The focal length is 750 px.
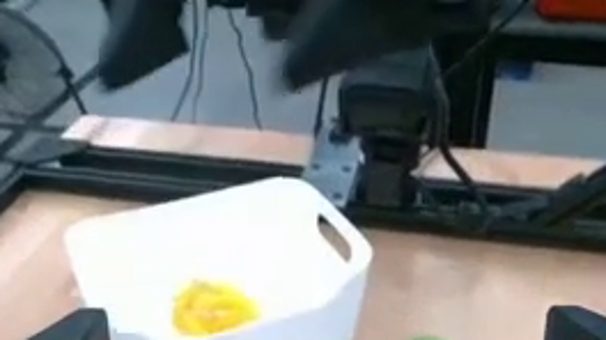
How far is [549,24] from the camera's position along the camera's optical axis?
104.9 centimetres

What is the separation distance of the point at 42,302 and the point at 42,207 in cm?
15.4

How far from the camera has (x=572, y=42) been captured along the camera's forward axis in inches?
41.19

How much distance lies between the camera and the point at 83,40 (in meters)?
3.58

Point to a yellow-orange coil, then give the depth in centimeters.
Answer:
[210,308], 56.5 centimeters

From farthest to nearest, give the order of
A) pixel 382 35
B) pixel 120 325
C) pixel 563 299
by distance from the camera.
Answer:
pixel 563 299
pixel 120 325
pixel 382 35

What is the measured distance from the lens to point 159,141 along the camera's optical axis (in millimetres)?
846

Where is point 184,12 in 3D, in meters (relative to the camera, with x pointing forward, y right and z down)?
(0.335, -0.054, -0.070)

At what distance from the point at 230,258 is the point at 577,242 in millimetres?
312

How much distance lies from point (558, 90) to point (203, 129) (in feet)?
7.03

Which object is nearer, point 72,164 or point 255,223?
point 255,223

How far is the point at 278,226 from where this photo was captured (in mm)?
597

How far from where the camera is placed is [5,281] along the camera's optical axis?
61.1 cm

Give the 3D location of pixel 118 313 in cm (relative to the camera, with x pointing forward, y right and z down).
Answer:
(55.3, -14.2, 10.9)

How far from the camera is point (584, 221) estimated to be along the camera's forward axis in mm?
690

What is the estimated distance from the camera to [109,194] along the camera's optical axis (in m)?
0.73

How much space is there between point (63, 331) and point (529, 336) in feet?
1.73

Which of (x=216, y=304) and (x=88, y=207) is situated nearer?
(x=216, y=304)
